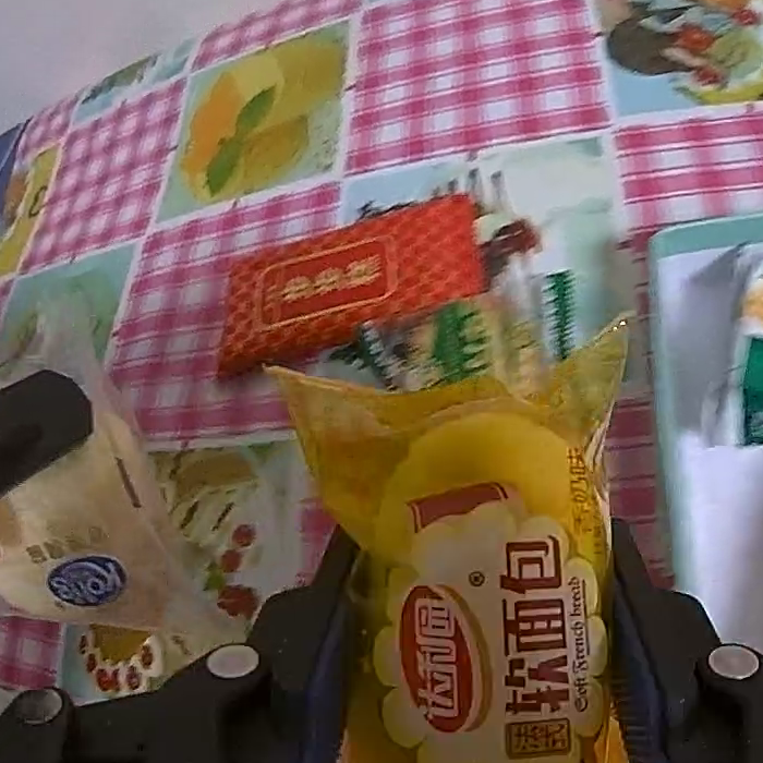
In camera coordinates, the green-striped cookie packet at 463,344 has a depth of 21.9 cm.
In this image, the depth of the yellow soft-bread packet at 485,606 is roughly 8.5 cm.
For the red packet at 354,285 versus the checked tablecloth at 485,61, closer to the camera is the red packet.
